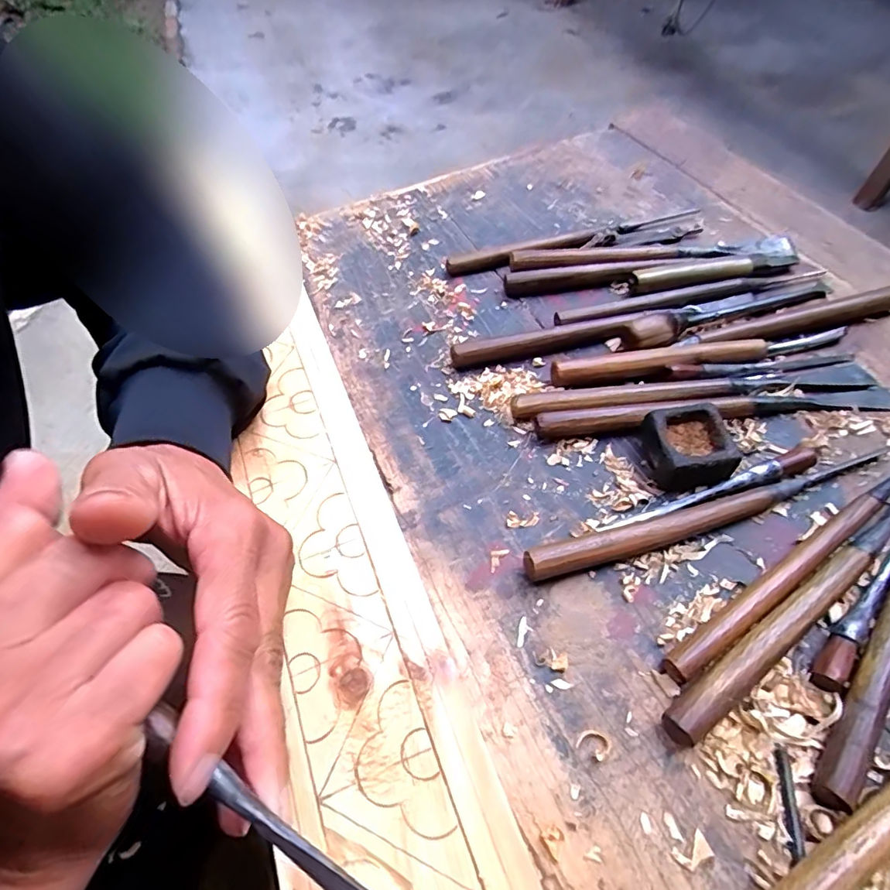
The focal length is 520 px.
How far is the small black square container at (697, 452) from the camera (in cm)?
34.2
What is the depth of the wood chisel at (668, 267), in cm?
45.5
